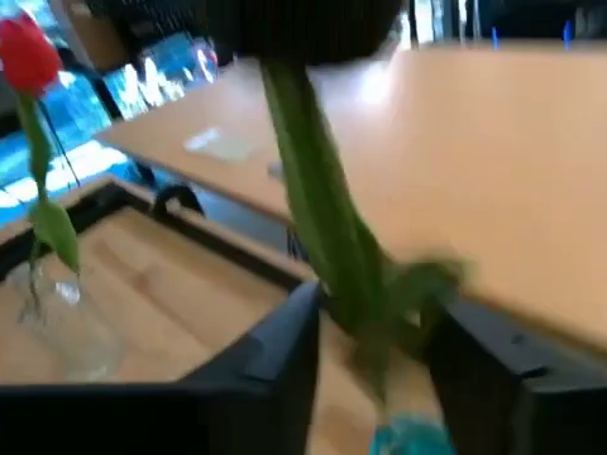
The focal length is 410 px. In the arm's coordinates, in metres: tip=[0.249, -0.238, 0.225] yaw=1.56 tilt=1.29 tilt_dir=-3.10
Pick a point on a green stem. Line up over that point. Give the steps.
Green stem: pixel (328, 240)
Where the gripper would land: (376, 298)
Offset right in the picture ≈ -0.010 m
Offset up in the picture ≈ 0.007 m
Picture right, in the arm's axes = (cos(yaw), sin(yaw)) = (cos(1.56), sin(1.56)) = (0.011, 1.000)
Picture up, in the arm's axes = (-sin(yaw), cos(yaw)) = (-1.000, 0.011)
Move = offset right × picture right + offset up × picture up = -0.010 × (0.011, 1.000) + 0.007 × (-1.000, 0.011) = (-0.007, -0.010) m
Goal = tip + move = (0.249, -0.238) + (-0.007, -0.010) = (0.242, -0.248) m
Length of the move = √((-0.007)² + (-0.010)²) = 0.012 m
Lined up before the move (within 0.02 m)? 0.012 < 0.02, so yes
